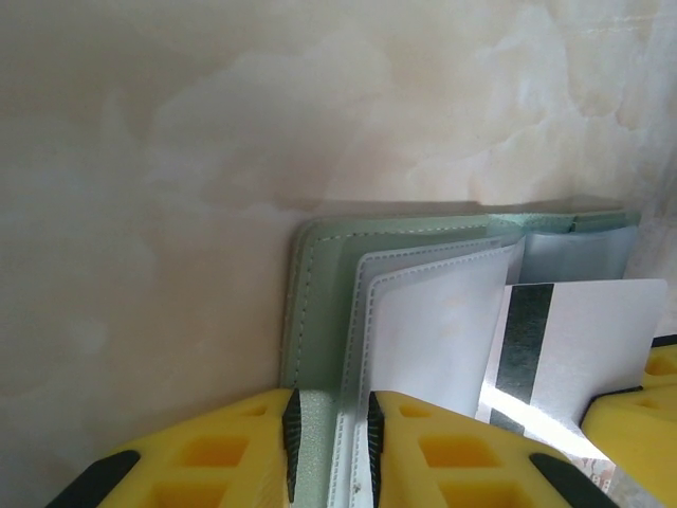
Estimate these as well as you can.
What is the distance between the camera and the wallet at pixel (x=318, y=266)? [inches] 3.4 inches
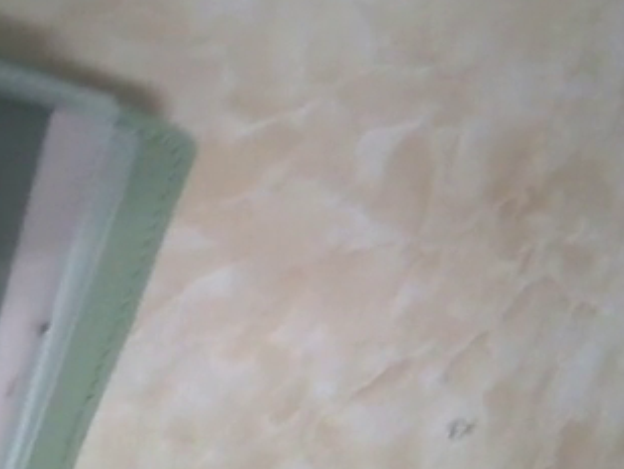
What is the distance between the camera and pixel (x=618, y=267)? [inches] 11.9 inches
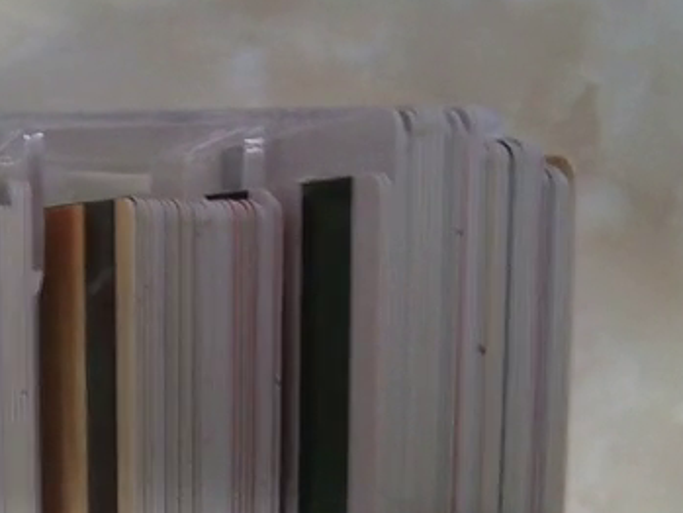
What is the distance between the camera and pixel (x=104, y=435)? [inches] 3.9 inches
